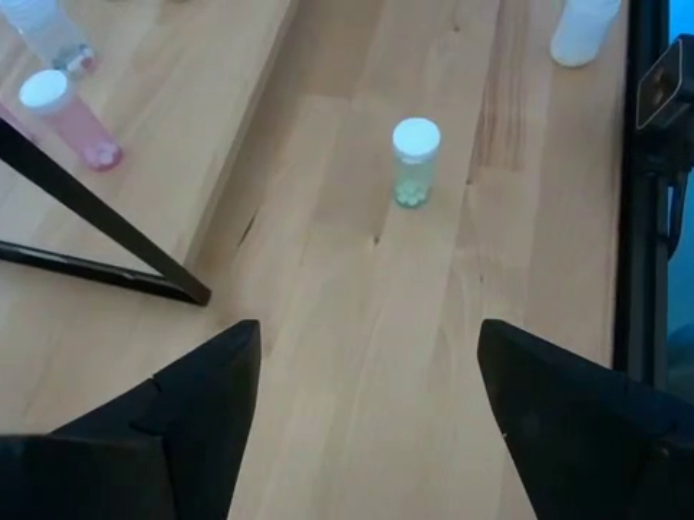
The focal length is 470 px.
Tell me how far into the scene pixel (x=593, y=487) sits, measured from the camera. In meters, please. 0.068 m
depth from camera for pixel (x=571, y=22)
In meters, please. 0.328 m
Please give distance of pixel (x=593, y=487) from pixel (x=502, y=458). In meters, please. 0.203 m
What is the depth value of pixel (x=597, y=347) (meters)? 0.273 m
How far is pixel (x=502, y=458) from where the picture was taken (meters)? 0.251 m
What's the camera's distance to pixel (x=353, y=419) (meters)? 0.264 m
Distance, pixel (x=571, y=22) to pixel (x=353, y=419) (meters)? 0.302 m
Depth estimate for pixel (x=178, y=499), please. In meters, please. 0.062 m
